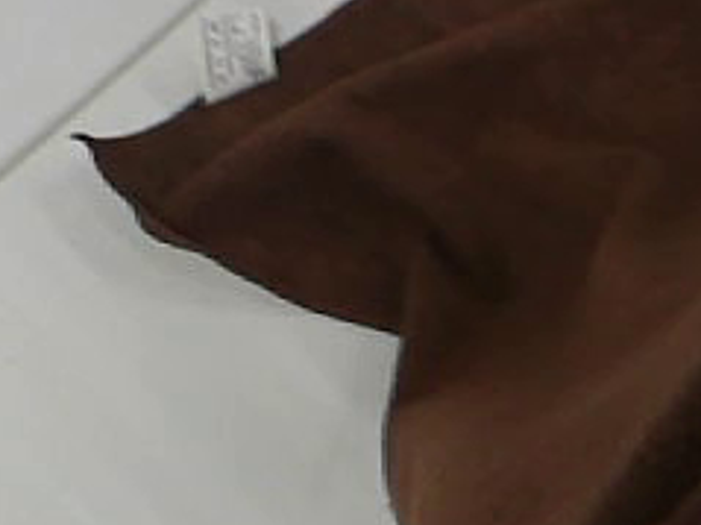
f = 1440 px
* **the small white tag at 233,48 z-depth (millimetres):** 510
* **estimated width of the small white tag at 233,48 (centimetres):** 2.8
